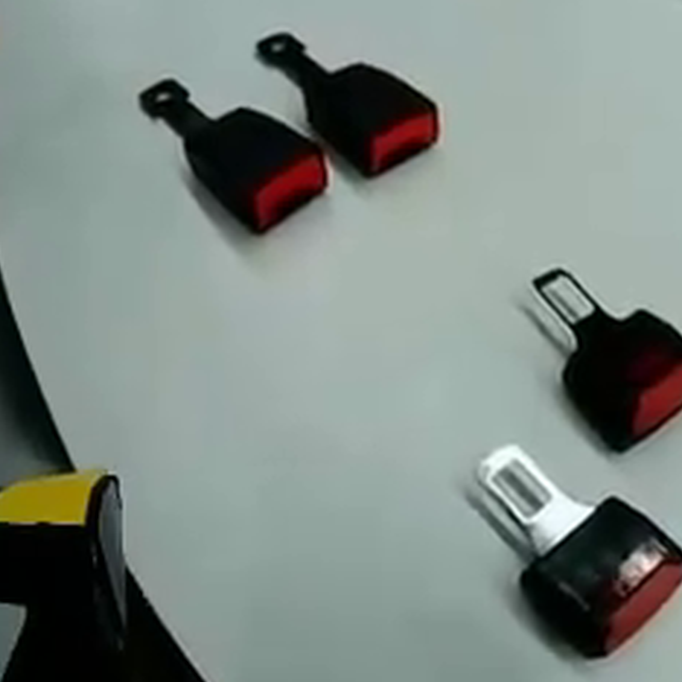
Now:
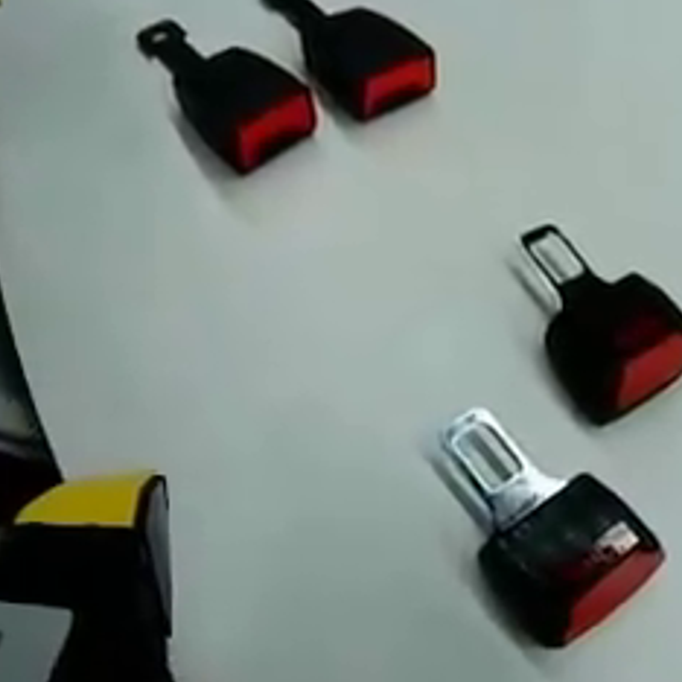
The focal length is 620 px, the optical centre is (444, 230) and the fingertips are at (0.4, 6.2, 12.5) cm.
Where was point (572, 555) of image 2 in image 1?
[607, 573]
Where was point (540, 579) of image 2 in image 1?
[579, 597]
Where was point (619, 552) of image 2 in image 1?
[649, 567]
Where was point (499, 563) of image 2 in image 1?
[540, 586]
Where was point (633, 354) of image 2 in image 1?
[647, 384]
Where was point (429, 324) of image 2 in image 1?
[452, 369]
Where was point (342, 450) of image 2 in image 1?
[379, 492]
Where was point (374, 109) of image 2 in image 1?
[382, 164]
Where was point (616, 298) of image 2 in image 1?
[627, 334]
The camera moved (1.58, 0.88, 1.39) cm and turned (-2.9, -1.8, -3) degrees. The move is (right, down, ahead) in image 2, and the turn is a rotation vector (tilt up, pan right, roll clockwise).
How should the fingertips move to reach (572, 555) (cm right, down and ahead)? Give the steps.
Same point in image 1: (607, 573)
Lens distortion: too large to triangulate
Depth by eye ≈ 18.1 cm
Right of the camera ≈ 4.2 cm
Down from the camera ≈ 10.7 cm
From the fingertips = (right, down, depth) - fingertips = (4.2, 10.7, 18.1) - (0.4, 6.2, 12.5) = (3.8, 4.5, 5.6) cm
Between the fingers? no
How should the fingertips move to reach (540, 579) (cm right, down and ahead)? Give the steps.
Same point in image 1: (579, 597)
Lens distortion: too large to triangulate
Depth by eye ≈ 17.7 cm
Right of the camera ≈ 3.1 cm
Down from the camera ≈ 11.3 cm
From the fingertips = (right, down, depth) - fingertips = (3.1, 11.3, 17.7) - (0.4, 6.2, 12.5) = (2.7, 5.1, 5.2) cm
Between the fingers? no
